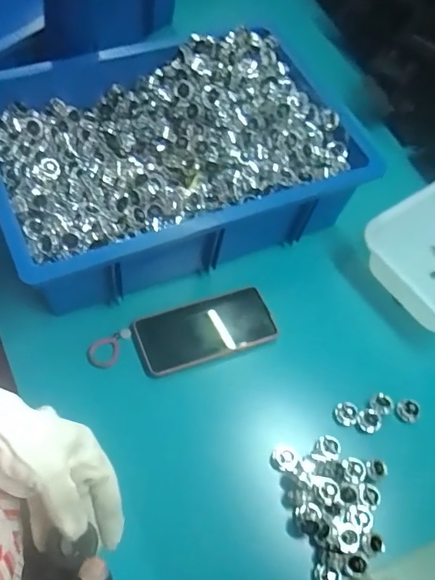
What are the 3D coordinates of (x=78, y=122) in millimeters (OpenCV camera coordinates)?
(-199, -231, 682)

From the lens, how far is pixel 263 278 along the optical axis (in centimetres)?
67.9

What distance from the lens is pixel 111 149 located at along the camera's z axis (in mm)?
676

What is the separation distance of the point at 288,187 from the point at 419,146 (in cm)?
37.8

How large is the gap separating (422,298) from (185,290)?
306mm

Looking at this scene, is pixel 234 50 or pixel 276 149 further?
pixel 234 50

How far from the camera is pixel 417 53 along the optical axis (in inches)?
34.16

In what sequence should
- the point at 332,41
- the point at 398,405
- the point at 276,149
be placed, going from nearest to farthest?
the point at 398,405, the point at 276,149, the point at 332,41

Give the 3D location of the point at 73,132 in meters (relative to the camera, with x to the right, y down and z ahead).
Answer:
(-0.205, -0.216, 0.677)

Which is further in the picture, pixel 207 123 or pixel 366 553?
pixel 207 123

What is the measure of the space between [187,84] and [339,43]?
17.84 inches

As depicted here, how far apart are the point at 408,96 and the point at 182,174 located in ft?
1.472

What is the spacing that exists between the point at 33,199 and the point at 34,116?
0.164m

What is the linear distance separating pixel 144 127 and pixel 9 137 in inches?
7.10

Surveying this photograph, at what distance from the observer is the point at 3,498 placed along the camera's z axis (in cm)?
34.1

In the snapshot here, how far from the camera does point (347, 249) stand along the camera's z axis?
687mm

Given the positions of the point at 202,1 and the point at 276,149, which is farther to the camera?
the point at 202,1

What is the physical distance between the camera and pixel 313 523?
0.465 metres

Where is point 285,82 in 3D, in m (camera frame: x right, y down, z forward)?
(0.091, -0.283, 0.711)

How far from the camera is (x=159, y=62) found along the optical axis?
0.699m

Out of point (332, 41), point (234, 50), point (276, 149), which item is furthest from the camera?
point (332, 41)

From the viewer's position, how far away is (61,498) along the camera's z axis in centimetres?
31.4

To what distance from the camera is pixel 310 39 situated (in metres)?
0.998
